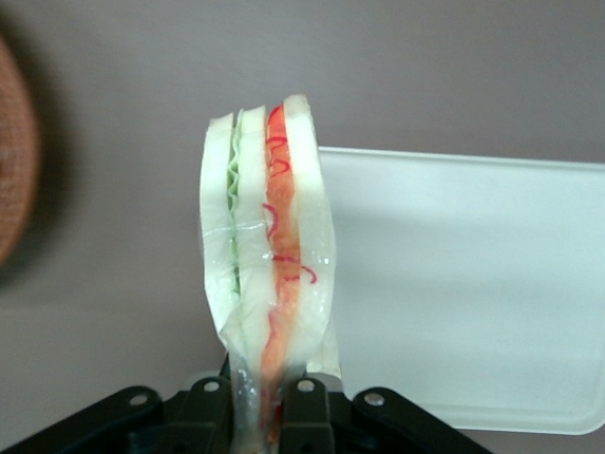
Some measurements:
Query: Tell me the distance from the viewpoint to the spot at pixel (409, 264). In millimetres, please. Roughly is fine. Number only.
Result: 375
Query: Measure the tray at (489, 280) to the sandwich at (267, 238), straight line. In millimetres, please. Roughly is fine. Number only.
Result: 303
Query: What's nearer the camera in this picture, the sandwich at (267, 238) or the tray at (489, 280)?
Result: sandwich
